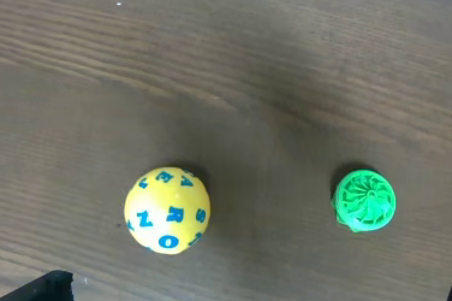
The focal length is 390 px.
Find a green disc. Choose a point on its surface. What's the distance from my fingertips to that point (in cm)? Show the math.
Where the fingertips would meet: pixel (251, 293), depth ≈ 9.5 cm
Green disc: pixel (363, 200), depth ≈ 32.5 cm
Forward = object depth - fingertip depth = 32.5 - 9.5 = 23.0 cm
Right of the fingertips ≈ 9.1 cm
Down from the fingertips ≈ 0.4 cm
Distance = √(forward² + right² + down²) = √(23.0² + 9.1² + 0.4²) = 24.7 cm
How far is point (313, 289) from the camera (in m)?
0.328
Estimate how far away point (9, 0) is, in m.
0.399
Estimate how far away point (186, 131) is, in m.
0.366
